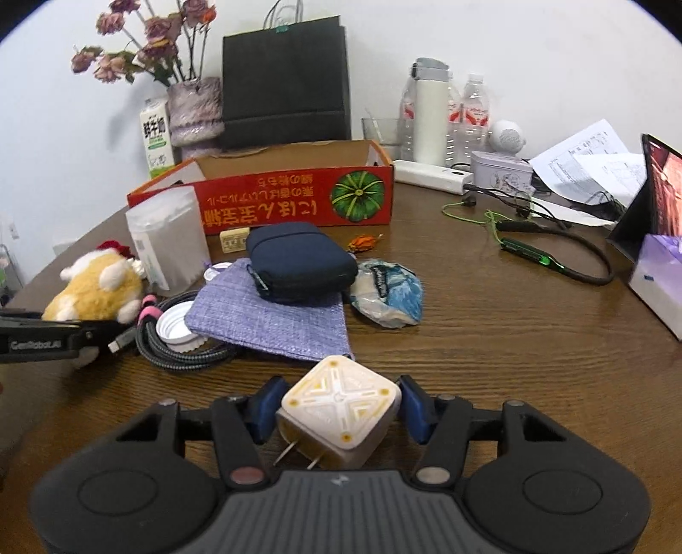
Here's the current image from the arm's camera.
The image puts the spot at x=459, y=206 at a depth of 41.6 cm.
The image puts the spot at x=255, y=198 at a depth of 33.1 cm.
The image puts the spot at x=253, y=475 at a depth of 5.6 cm.
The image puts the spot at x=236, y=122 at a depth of 55.0 cm.
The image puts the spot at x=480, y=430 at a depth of 8.6 cm.
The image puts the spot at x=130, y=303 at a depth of 20.2 cm.
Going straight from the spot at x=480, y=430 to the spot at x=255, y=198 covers 32.3 cm.
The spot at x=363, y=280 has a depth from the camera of 23.2 cm.
